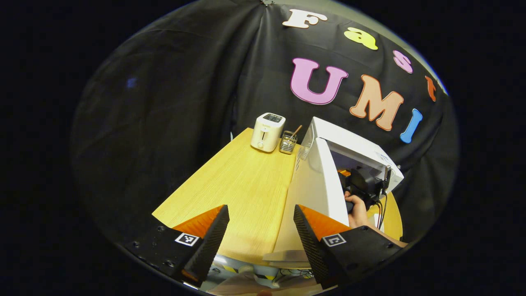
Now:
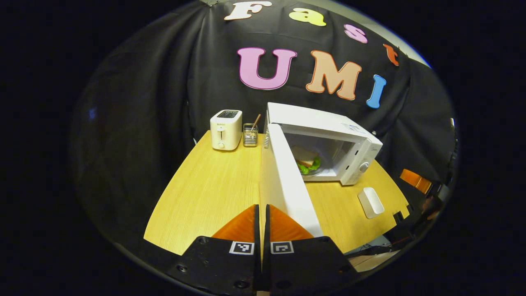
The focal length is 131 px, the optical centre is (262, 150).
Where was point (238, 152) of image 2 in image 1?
[273, 156]
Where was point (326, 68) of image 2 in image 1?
[372, 94]
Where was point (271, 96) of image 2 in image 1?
[315, 111]
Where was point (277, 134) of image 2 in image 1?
[324, 148]
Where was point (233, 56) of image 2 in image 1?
[287, 63]
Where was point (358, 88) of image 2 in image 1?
[396, 120]
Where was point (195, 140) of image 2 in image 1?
[232, 134]
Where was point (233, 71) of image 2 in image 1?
[285, 78]
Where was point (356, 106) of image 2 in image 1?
[390, 137]
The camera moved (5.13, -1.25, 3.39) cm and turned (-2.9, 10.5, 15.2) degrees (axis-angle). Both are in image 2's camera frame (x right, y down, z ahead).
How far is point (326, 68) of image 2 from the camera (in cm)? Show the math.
Match in image 1: (372, 94)
Lens distortion: too large to triangulate
Estimated depth ≈ 50.6 cm
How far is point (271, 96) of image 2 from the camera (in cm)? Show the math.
Match in image 1: (315, 111)
Lens distortion: too large to triangulate
Estimated depth ≈ 67.4 cm
